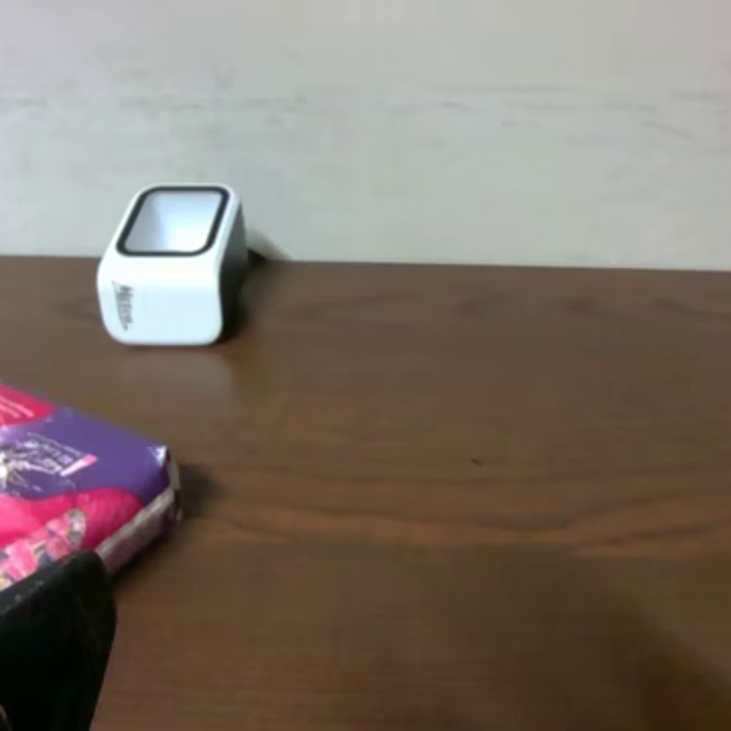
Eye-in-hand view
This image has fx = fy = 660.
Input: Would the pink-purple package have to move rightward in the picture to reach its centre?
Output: Yes.
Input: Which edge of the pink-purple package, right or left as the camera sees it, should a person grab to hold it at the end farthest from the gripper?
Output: Left.
